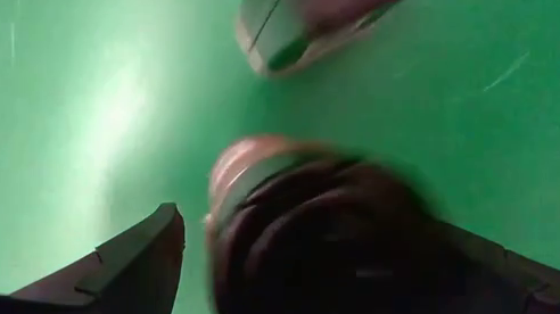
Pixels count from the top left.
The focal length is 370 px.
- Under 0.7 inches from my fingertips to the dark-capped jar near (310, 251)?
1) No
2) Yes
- 1
